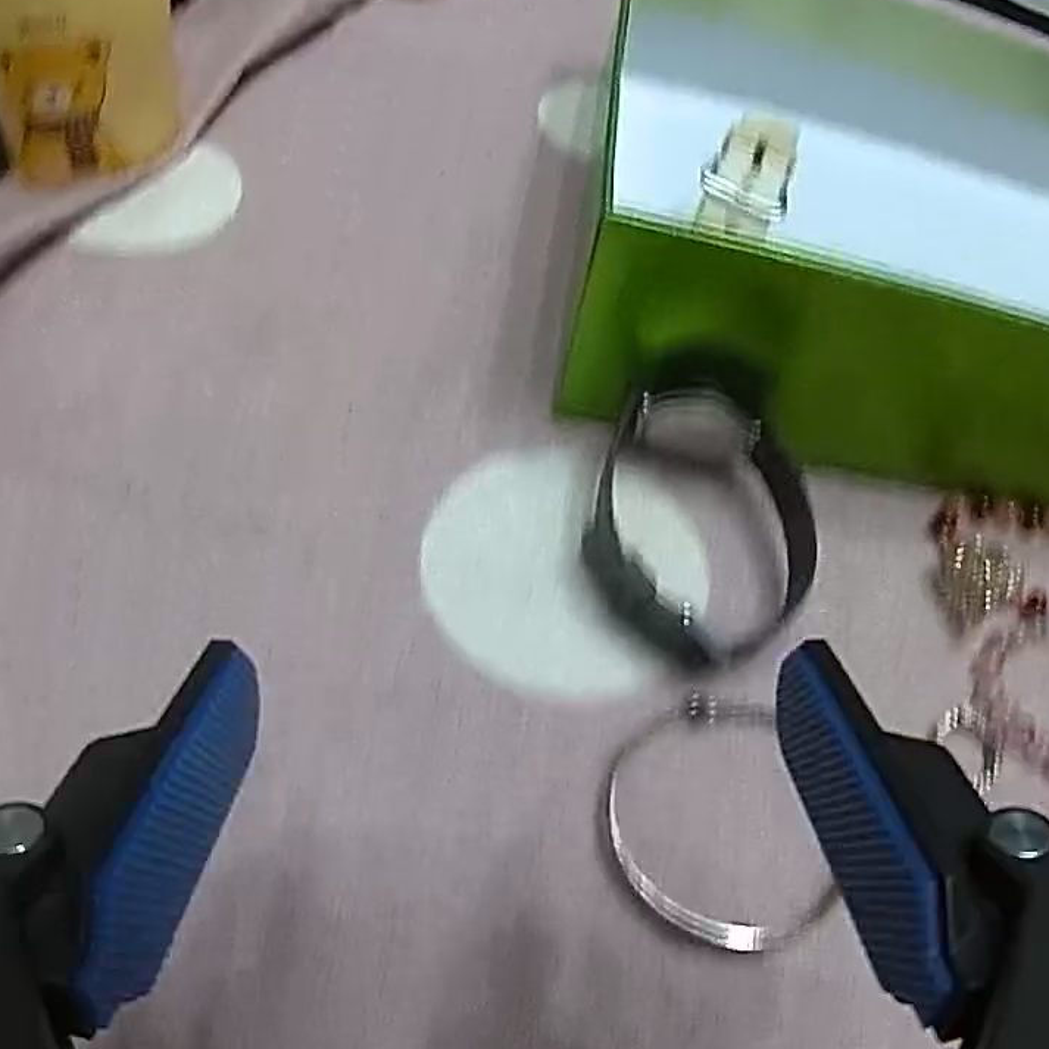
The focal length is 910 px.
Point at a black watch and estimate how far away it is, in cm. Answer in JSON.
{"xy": [698, 417], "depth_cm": 22.6}
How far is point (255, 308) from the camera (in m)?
0.26
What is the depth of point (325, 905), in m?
0.16
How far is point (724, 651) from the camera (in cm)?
19.7
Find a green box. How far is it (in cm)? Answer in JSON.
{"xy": [1008, 277], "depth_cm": 32.6}
